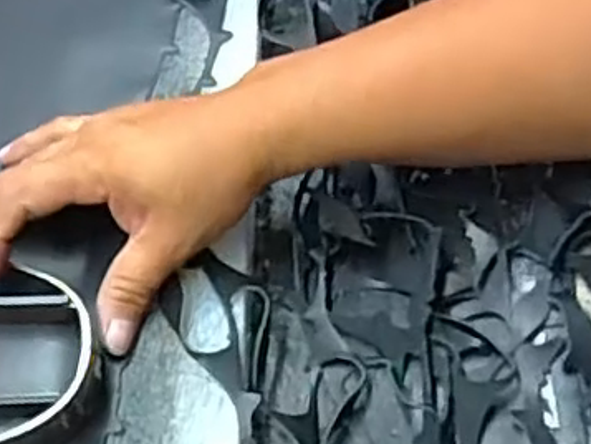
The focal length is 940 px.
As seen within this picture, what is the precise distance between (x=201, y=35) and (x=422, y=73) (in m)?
0.16

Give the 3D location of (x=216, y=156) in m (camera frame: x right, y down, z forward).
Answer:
(-0.034, -0.028, 0.407)

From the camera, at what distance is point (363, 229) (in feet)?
1.51

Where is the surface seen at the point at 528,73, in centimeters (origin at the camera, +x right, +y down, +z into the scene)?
(9.7, -6.2, 40.4)

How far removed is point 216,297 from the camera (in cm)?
43.1

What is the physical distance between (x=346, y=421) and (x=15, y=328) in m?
0.16

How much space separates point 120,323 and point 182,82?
151 mm

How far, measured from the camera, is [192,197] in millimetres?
406

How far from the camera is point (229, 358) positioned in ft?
1.36

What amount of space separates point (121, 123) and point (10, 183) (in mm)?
56

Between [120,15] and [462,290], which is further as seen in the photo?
[120,15]

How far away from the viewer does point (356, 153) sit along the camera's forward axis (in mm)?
422

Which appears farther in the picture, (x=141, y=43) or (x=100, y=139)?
(x=141, y=43)

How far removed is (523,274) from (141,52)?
233 mm

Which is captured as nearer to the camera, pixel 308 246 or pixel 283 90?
pixel 283 90

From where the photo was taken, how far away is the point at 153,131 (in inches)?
16.10

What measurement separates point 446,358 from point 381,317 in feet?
0.11

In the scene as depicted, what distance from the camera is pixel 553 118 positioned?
0.41 meters

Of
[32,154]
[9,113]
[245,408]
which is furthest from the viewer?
[9,113]

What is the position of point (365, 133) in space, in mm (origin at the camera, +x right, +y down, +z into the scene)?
(30, -39, 415)

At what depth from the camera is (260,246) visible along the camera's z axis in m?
0.49

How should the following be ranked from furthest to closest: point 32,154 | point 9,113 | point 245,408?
1. point 9,113
2. point 32,154
3. point 245,408

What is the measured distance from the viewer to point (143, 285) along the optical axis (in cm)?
41.5
